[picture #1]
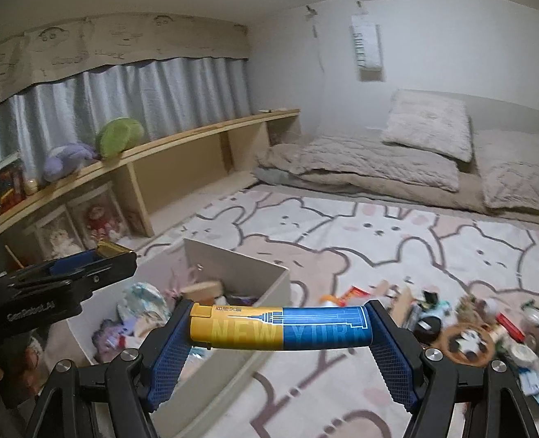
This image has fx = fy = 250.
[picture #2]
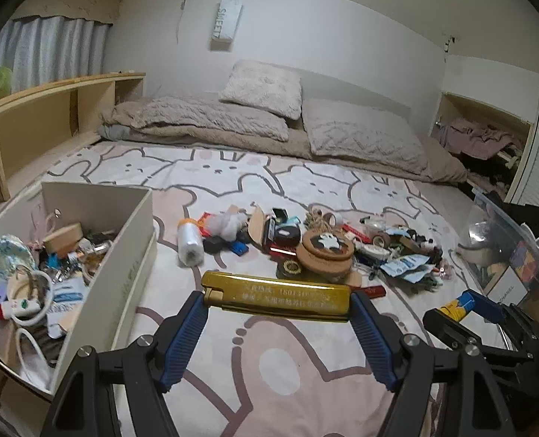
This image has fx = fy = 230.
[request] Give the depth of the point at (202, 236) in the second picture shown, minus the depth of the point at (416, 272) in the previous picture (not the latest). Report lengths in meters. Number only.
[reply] -0.085
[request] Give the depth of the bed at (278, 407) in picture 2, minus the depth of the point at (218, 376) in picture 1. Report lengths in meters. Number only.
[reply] -0.078
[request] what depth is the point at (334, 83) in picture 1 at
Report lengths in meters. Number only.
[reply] 1.192
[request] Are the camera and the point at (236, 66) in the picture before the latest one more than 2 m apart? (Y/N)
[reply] N
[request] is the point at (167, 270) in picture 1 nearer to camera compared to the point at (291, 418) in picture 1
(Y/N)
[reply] N
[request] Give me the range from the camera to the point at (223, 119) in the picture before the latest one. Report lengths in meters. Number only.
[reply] 1.308
